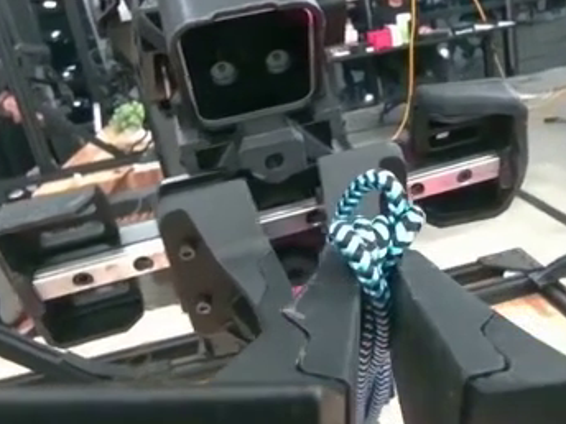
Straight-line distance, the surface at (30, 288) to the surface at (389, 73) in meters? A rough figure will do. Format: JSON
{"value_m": 4.6}

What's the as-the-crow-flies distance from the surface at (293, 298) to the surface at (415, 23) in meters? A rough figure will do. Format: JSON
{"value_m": 4.4}

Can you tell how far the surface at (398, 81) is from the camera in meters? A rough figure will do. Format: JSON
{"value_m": 4.5}

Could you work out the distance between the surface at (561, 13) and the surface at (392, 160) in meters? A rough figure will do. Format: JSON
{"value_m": 5.4}

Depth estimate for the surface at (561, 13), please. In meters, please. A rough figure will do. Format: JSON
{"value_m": 4.6}

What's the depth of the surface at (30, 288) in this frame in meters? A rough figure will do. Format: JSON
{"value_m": 0.2}

